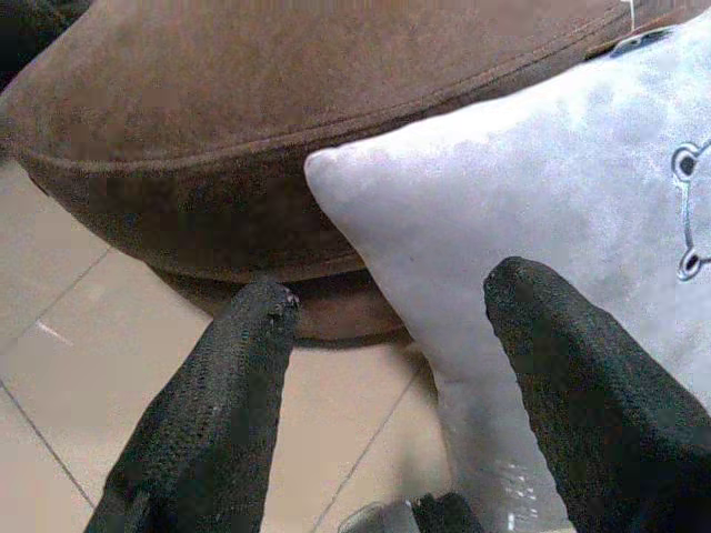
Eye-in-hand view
As far as I can tell, pixel (553,170) is 0.20 metres from the camera.
A string stretched from pixel (88,453) to pixel (553,170) would measure 0.65 metres.
The depth of pixel (88,453) is 0.59 metres.
The z-distance from the camera to pixel (468,372) is 0.27 metres.
The z-distance from the camera to pixel (340,451) is 0.51 metres.
The distance from the camera to pixel (580,122) is 0.20 metres.
The Euclidean distance from pixel (323,172) to pixel (468,372) measures 0.14 metres.
The real-world distance between pixel (580,122) and pixel (340,451) is approximately 0.42 metres.
